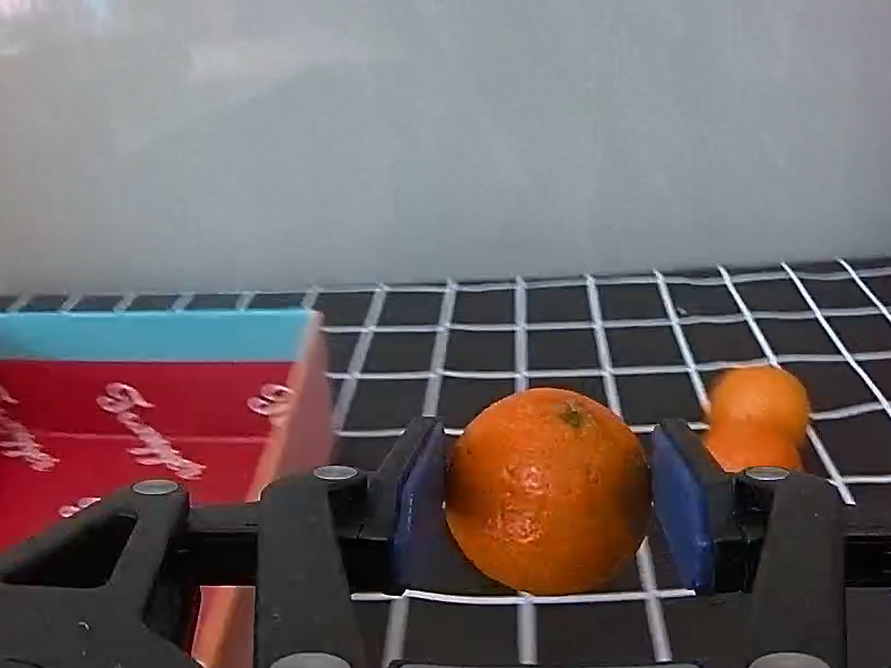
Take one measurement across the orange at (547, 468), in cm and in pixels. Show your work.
Actual span ≈ 3.6 cm
Edges: (547, 388), (547, 595)
Apparent span = 595 − 388 = 207 px
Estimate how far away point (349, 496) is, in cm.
9.8
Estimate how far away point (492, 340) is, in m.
0.40
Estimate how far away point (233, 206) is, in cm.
48.9
